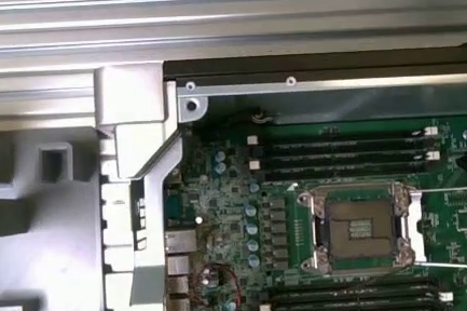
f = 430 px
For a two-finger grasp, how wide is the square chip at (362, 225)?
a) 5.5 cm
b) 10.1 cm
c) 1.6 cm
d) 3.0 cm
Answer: a) 5.5 cm
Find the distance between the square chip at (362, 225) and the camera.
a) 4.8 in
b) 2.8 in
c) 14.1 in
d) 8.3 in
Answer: c) 14.1 in
